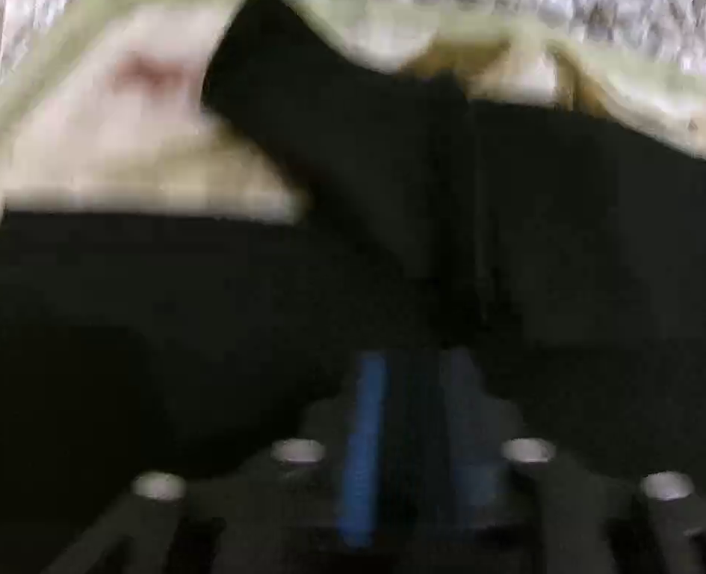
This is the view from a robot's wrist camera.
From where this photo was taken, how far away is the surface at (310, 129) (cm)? 20 cm
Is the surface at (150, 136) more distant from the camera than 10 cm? Yes
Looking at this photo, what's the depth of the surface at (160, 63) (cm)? 25 cm
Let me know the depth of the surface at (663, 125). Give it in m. 0.28 m
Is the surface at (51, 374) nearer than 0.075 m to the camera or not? No
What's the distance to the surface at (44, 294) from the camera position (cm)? 14 cm
